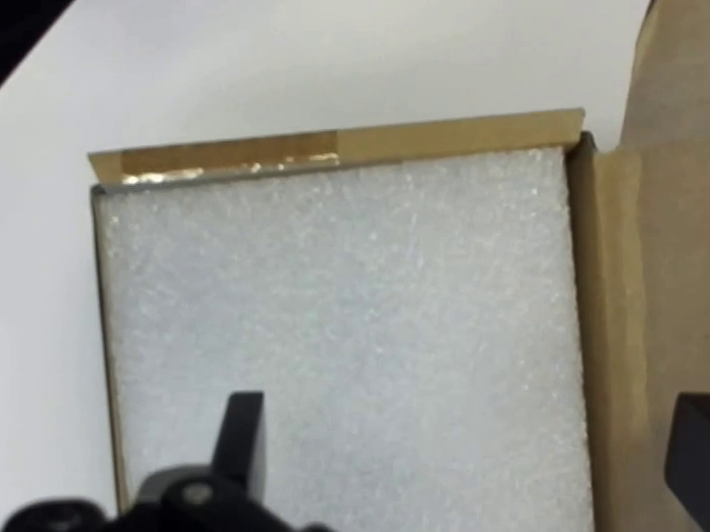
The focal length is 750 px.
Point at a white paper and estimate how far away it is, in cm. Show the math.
Position in the image: (349, 271)
Endpoints: (111, 402), (581, 365)
Size in pixels = √((581 - 111)² + (402 - 365)²) = 471 px
Physical size ≈ 12.2 cm
Depth = focal length × physical size / size in pixels = 750 × 12.2 / 471 = 19.4 cm
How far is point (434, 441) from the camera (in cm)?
19.6
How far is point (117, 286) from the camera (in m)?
0.19
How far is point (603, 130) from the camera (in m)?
0.22
